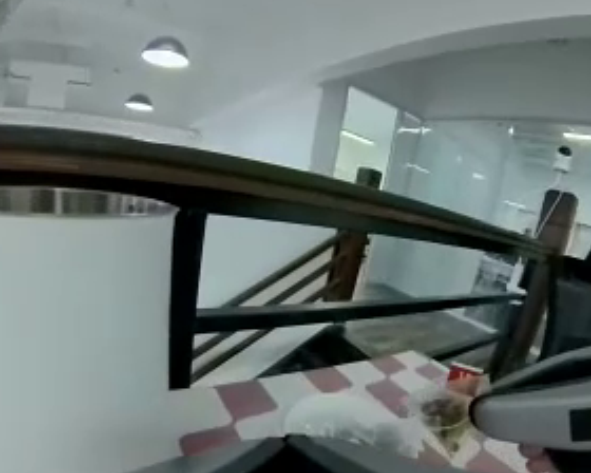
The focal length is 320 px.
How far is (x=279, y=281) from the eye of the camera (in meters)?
2.30

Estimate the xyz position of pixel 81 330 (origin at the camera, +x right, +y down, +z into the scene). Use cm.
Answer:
(-8.7, 3.7, 10.9)

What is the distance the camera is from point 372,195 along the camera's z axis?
0.54 meters

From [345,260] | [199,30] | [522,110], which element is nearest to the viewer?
[345,260]

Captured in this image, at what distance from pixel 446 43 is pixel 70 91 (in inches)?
223.20

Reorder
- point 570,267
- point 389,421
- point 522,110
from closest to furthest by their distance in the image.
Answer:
1. point 389,421
2. point 570,267
3. point 522,110

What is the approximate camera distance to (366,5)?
227.1 cm

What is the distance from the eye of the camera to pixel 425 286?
4017 mm

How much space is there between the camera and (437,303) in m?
0.79

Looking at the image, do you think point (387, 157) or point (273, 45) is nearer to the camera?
point (273, 45)

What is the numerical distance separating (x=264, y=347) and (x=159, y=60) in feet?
10.37

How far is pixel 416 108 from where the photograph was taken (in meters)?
3.86

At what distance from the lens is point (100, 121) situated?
519.8 centimetres

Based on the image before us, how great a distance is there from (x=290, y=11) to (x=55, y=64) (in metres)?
3.99

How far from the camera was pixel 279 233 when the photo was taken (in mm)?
2371

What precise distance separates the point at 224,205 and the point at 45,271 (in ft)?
1.03

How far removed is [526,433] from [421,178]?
463.9 cm

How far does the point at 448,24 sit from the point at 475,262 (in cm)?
274.3

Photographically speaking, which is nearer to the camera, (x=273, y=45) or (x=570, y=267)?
(x=570, y=267)

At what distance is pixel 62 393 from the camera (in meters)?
0.11

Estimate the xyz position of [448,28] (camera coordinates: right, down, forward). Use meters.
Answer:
(0.953, -1.313, 1.749)

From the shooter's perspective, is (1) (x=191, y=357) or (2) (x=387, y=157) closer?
(1) (x=191, y=357)

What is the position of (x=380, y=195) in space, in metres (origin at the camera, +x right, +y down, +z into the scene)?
(0.150, -0.073, 0.553)
